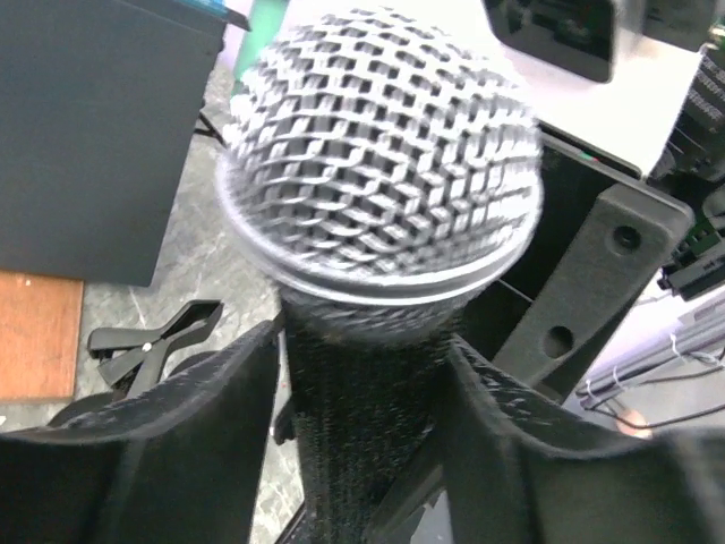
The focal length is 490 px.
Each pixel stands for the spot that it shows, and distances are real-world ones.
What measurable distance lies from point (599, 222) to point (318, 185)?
9.3cm

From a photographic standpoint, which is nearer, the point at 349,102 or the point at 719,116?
the point at 349,102

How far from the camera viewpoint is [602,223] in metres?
0.129

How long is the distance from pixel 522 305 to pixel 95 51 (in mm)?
367

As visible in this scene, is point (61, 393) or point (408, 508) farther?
point (61, 393)

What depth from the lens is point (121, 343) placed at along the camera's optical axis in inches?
11.16

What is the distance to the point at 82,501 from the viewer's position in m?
0.053

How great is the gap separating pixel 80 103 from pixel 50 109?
0.023 m

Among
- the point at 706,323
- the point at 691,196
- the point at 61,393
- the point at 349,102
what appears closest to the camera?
the point at 349,102

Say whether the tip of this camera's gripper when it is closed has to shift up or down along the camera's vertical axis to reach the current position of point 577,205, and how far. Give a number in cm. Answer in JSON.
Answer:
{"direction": "up", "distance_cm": 3.8}

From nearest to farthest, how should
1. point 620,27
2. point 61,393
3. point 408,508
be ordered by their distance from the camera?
1. point 620,27
2. point 408,508
3. point 61,393

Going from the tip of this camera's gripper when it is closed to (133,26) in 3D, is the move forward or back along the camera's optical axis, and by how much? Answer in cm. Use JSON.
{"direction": "forward", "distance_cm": 21.3}

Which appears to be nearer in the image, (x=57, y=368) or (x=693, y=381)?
(x=57, y=368)

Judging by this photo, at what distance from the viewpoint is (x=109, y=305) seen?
0.521 m

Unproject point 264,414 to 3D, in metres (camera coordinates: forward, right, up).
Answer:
(0.132, -0.026, -0.038)

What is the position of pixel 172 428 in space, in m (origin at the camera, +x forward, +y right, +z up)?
(0.073, -0.028, -0.023)

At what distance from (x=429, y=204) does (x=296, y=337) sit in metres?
0.042

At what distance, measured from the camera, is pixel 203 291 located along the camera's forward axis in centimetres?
58.7

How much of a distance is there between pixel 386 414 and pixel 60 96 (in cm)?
39.4

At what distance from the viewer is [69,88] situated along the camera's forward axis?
377 mm

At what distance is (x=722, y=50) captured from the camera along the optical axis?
0.538 feet

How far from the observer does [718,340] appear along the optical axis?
0.686m

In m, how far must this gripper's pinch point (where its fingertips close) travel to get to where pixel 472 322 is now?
0.050

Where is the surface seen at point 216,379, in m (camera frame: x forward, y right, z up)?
(0.098, -0.029, -0.021)

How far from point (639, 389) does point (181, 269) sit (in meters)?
0.742

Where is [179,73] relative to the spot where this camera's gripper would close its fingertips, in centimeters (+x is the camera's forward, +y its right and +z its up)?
(24.2, -14.3, 17.6)

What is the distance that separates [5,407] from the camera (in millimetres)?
425
